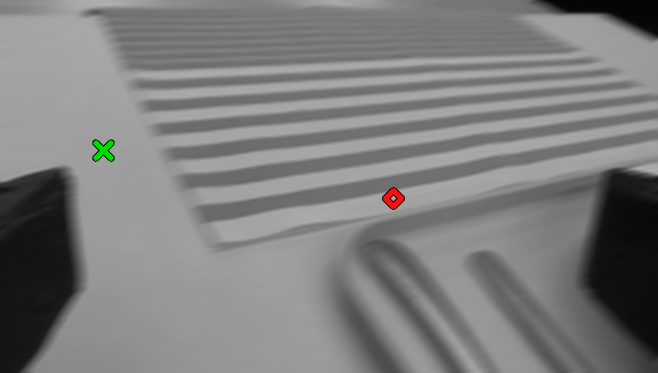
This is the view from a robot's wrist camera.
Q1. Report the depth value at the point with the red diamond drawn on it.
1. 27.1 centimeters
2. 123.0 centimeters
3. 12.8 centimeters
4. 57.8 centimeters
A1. 1. 27.1 centimeters

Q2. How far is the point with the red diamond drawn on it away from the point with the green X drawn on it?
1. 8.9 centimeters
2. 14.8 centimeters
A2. 2. 14.8 centimeters

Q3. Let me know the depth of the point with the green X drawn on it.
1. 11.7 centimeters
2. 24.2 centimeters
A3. 2. 24.2 centimeters

